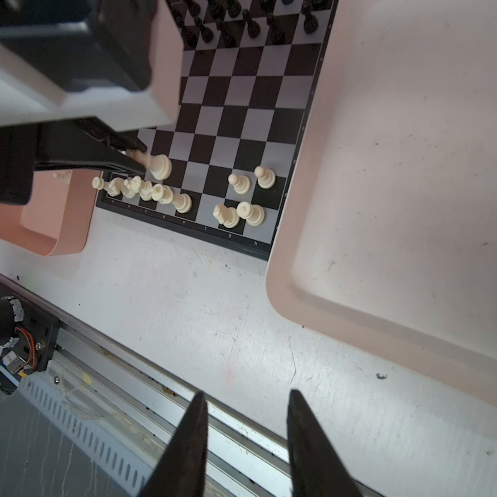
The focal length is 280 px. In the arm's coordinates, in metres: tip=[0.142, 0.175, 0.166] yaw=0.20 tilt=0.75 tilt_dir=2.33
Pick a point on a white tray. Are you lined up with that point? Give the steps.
White tray: pixel (464, 240)
Going straight down, the gripper lands at: (324, 337)
Offset right in the picture ≈ 0.101 m
Offset up in the picture ≈ 0.068 m
Picture right, in the arm's axes = (cos(yaw), sin(yaw)) = (cos(0.20), sin(0.20)) = (0.980, 0.199)
Picture up, in the arm's axes = (-sin(yaw), cos(yaw)) = (-0.199, 0.980)
Move = offset right · picture right + offset up · picture up = 0.101 · (0.980, 0.199) + 0.068 · (-0.199, 0.980) = (0.085, 0.087) m
Goal = tip + move = (0.142, 0.175) + (0.085, 0.087) = (0.227, 0.262) m
Length of the move = √(0.085² + 0.087²) = 0.122 m
Lined up (within 0.02 m)? 0.122 ≥ 0.02, so no
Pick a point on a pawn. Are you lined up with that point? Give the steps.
Pawn: pixel (265, 174)
Going straight down, the gripper lands at: (324, 337)
Offset right in the picture ≈ -0.034 m
Offset up in the picture ≈ 0.125 m
Picture right, in the arm's axes = (cos(yaw), sin(yaw)) = (cos(0.20), sin(0.20)) = (0.980, 0.199)
Picture up, in the arm's axes = (-sin(yaw), cos(yaw)) = (-0.199, 0.980)
Move = offset right · picture right + offset up · picture up = -0.034 · (0.980, 0.199) + 0.125 · (-0.199, 0.980) = (-0.058, 0.116) m
Goal = tip + move = (0.142, 0.175) + (-0.058, 0.116) = (0.084, 0.291) m
Length of the move = √((-0.058)² + 0.116²) = 0.130 m
Lined up (within 0.02 m)? 0.130 ≥ 0.02, so no
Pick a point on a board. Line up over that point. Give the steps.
Board: pixel (246, 95)
Going straight down, the gripper lands at: (324, 337)
Offset right in the picture ≈ -0.057 m
Offset up in the picture ≈ 0.208 m
Picture right, in the arm's axes = (cos(yaw), sin(yaw)) = (cos(0.20), sin(0.20)) = (0.980, 0.199)
Picture up, in the arm's axes = (-sin(yaw), cos(yaw)) = (-0.199, 0.980)
Move = offset right · picture right + offset up · picture up = -0.057 · (0.980, 0.199) + 0.208 · (-0.199, 0.980) = (-0.097, 0.192) m
Goal = tip + move = (0.142, 0.175) + (-0.097, 0.192) = (0.045, 0.367) m
Length of the move = √((-0.097)² + 0.192²) = 0.215 m
Lined up before the move (within 0.02 m)? 0.215 ≥ 0.02, so no
